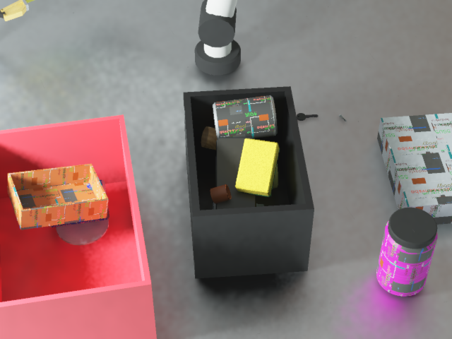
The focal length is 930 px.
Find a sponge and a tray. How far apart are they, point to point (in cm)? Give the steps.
Sponge: pixel (257, 167), depth: about 161.2 cm
Tray: pixel (56, 196), depth: about 164.3 cm
Offset in the image plane: about 35.7 cm
Depth offset = 164.3 - 161.2 = 3.1 cm
Total distance = sqrt(offset in the image plane^2 + depth offset^2) = sqrt(35.7^2 + 3.1^2) = 35.8 cm
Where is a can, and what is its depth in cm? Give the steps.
Pixel: (246, 118)
Opposite edges: (214, 122), (275, 115)
Span in the image = sqrt((275 - 214)^2 + (122 - 115)^2) = 61 px
Real span: about 11.0 cm
Distance from the camera = focal length * real span / span in the image = 930 * 11.0 / 61 = 167.7 cm
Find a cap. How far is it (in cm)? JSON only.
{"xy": [220, 193], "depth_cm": 161.0}
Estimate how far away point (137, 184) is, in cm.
179.0
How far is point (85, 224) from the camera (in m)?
1.714
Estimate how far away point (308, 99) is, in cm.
195.2
